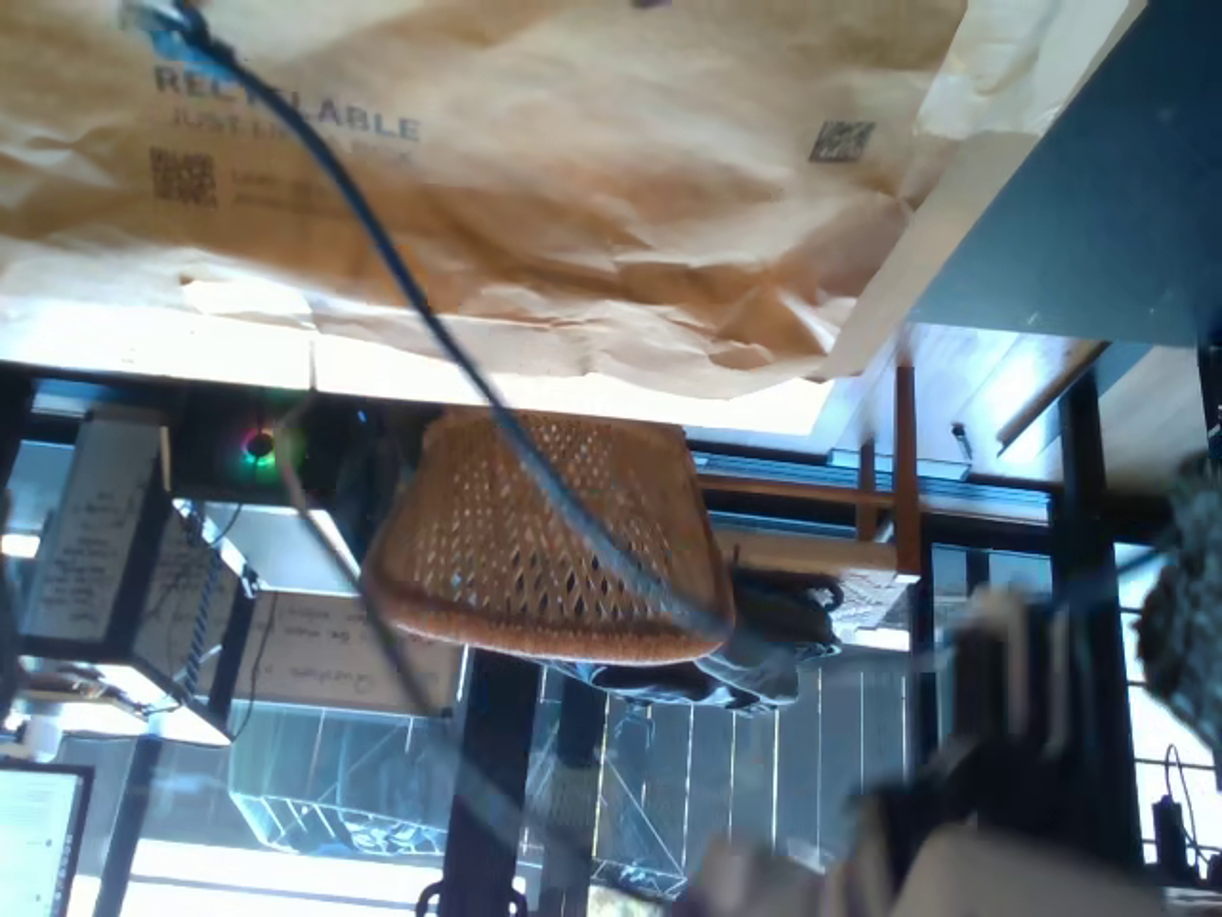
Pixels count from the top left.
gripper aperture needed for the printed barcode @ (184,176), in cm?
2.3 cm
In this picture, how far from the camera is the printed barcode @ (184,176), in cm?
44.3 cm
